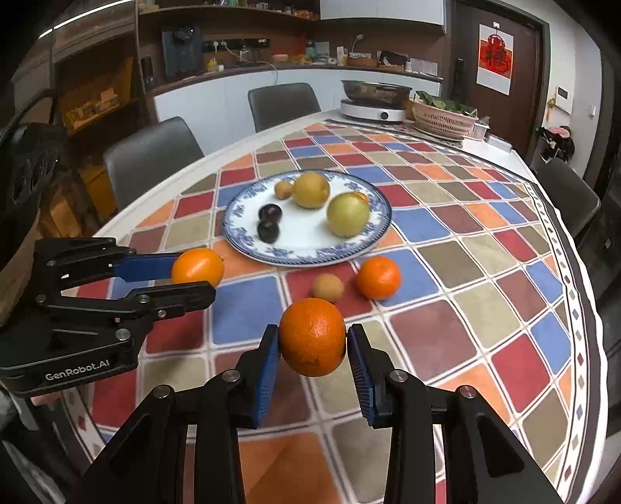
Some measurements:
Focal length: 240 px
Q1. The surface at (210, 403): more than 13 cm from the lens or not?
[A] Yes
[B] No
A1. B

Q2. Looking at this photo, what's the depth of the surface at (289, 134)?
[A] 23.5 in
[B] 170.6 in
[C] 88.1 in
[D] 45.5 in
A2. A

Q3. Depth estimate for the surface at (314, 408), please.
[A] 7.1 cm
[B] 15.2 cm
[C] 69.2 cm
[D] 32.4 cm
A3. B

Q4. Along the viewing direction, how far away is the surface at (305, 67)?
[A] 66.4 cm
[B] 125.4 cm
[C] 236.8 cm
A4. B

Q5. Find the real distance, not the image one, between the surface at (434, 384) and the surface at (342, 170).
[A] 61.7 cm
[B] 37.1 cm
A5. B

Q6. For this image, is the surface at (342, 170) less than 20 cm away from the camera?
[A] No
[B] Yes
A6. A

